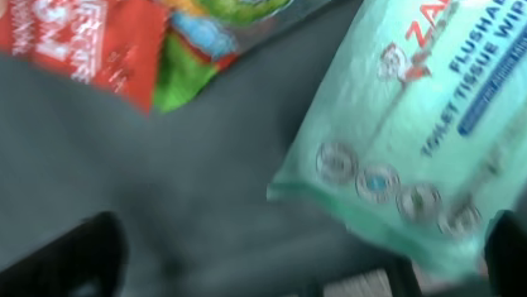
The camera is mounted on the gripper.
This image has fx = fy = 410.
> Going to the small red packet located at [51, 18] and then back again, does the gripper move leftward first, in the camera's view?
Yes
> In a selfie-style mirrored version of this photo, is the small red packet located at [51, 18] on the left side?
No
